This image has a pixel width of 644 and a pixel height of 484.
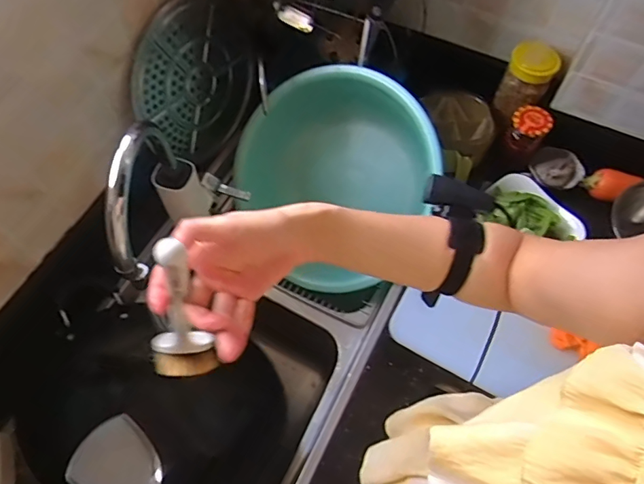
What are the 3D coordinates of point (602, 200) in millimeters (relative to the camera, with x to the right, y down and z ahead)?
(502, -75, 862)

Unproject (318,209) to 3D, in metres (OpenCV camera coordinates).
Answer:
(-0.003, -0.028, 0.417)

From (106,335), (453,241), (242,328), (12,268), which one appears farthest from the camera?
(106,335)

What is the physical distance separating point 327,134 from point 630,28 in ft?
1.60

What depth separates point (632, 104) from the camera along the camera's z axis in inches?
31.09

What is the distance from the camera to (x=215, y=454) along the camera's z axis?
76.2 cm

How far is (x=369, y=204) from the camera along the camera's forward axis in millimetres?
983

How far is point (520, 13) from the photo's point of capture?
836 mm

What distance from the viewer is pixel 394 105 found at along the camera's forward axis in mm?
815

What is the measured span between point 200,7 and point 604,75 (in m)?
0.67

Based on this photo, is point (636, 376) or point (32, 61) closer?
point (636, 376)

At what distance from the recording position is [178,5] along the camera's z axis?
75.1 cm

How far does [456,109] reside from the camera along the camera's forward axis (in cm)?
92.7

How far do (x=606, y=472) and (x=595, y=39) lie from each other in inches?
27.07

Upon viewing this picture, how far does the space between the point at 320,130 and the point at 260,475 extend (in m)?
0.60

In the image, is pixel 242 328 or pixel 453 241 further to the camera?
pixel 453 241

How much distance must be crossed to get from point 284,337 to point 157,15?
597 mm

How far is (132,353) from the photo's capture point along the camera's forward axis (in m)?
0.76

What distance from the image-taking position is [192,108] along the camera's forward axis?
32.96 inches

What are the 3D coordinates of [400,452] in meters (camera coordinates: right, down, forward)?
(0.087, 0.233, 0.535)

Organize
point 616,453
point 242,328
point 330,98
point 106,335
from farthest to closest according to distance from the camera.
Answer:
point 330,98 → point 106,335 → point 242,328 → point 616,453

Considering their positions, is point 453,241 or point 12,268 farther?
point 12,268

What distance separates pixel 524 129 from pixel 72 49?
28.00 inches
